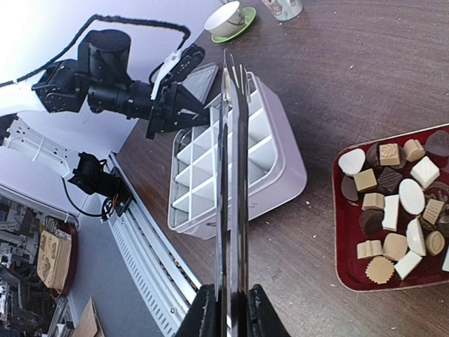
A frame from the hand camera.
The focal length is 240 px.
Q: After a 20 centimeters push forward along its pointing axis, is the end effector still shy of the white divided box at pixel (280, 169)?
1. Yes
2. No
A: 2.
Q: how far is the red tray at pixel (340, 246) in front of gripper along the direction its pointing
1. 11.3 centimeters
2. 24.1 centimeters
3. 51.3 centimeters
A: 1.
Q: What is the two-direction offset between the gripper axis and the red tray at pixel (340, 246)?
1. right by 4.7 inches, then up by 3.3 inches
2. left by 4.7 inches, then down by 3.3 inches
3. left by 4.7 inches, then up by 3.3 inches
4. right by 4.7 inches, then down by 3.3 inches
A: 4.
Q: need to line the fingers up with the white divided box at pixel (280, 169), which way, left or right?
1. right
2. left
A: 1.
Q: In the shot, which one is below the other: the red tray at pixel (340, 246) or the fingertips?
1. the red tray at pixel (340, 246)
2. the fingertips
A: 2.
